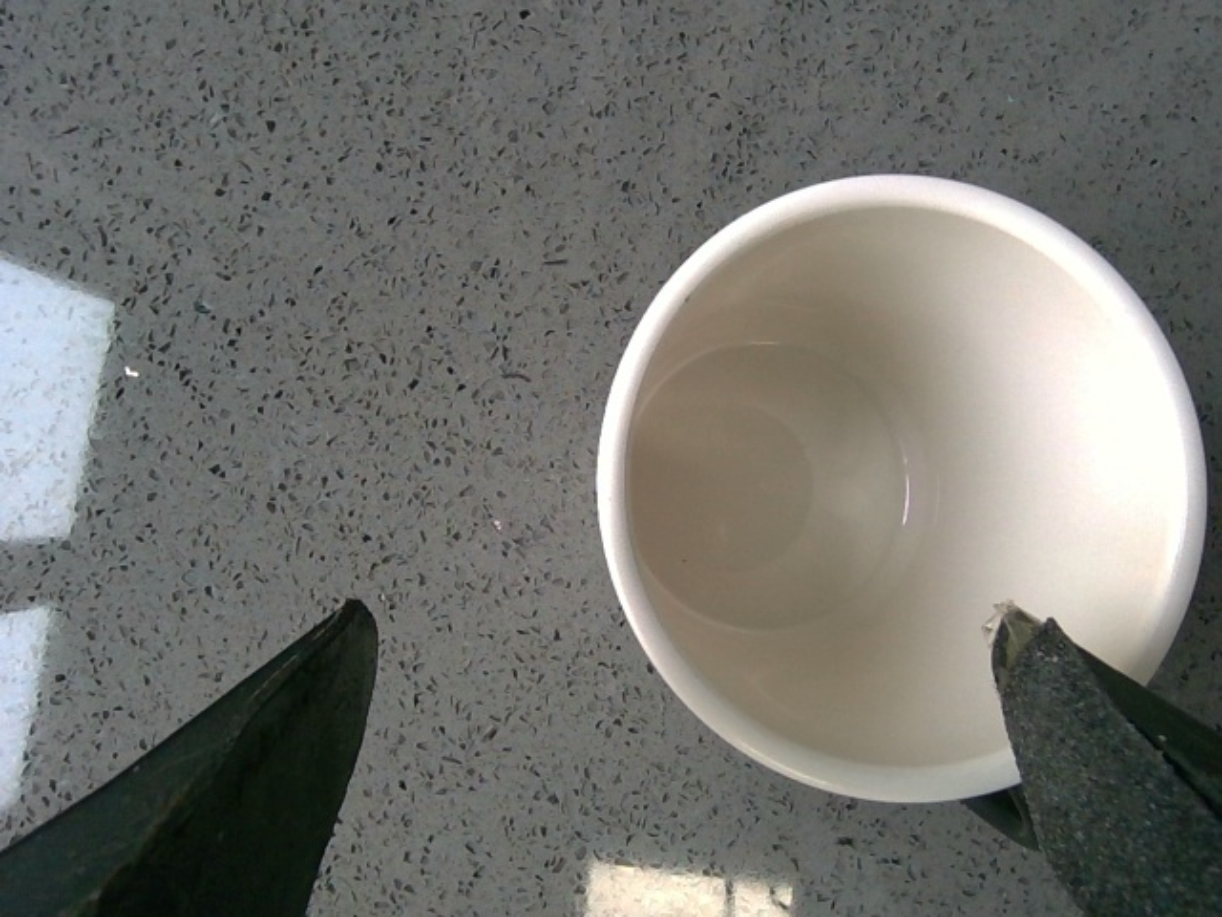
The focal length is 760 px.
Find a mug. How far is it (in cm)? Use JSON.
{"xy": [898, 411], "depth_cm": 19.3}
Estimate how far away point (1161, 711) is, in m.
0.079
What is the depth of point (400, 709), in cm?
18.7
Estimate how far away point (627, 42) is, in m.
0.200
